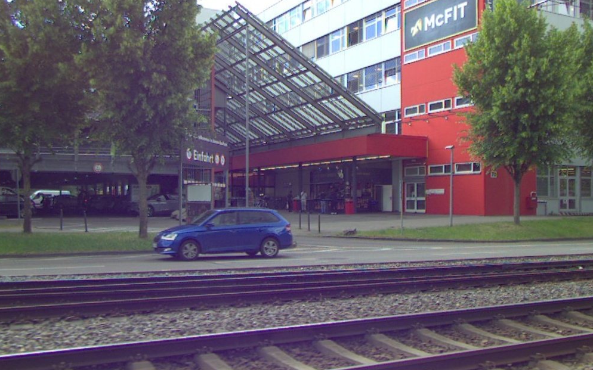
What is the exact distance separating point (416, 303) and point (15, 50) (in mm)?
19820

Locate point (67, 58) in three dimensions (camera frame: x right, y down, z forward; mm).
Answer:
(-8907, -4728, 22029)

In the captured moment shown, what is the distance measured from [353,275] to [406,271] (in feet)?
3.39

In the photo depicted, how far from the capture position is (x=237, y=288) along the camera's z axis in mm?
8261

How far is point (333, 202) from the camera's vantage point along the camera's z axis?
151 feet

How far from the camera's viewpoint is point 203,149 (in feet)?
89.7

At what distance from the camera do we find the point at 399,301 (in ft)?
26.6

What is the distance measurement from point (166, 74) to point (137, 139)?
312 centimetres

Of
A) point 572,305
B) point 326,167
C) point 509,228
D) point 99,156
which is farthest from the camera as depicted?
point 326,167

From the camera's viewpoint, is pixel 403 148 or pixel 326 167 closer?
pixel 403 148

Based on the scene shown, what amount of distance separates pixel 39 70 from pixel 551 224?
2669 cm

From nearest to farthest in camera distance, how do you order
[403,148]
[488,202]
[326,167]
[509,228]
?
1. [509,228]
2. [488,202]
3. [403,148]
4. [326,167]

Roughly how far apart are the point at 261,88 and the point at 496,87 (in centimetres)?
1949

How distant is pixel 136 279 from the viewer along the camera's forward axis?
8999 mm

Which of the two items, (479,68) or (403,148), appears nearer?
(479,68)

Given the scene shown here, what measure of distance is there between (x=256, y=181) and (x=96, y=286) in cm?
4918

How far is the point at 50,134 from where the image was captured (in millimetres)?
23121

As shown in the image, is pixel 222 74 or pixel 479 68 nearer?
pixel 479 68

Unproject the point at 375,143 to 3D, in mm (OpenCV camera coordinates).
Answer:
(5606, -2867, 43302)

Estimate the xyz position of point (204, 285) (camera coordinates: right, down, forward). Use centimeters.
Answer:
(-140, 147, 879)

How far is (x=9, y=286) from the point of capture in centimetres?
808

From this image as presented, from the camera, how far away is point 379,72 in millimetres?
50401

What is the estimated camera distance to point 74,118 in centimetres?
2322
